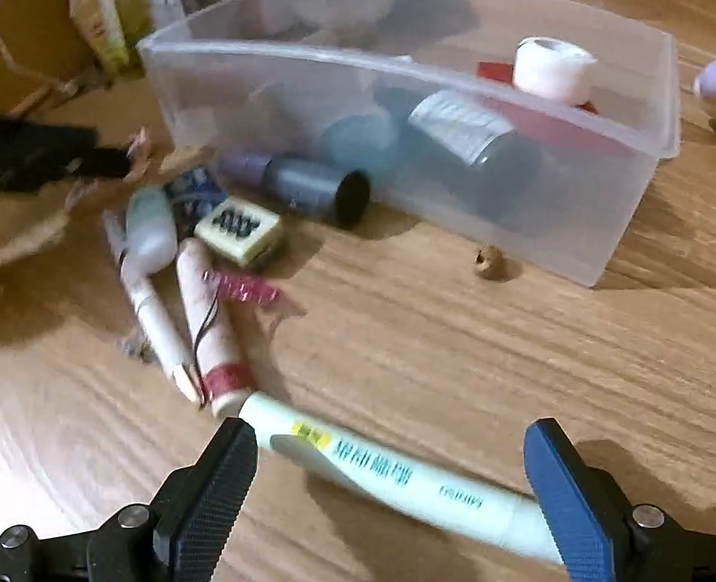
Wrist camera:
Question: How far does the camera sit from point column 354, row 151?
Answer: 7.4 inches

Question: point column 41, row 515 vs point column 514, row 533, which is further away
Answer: Point column 41, row 515

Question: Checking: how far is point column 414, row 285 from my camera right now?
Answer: 6.9 inches

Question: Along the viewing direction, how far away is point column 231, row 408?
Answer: 5.4 inches

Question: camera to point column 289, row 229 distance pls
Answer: 7.9 inches

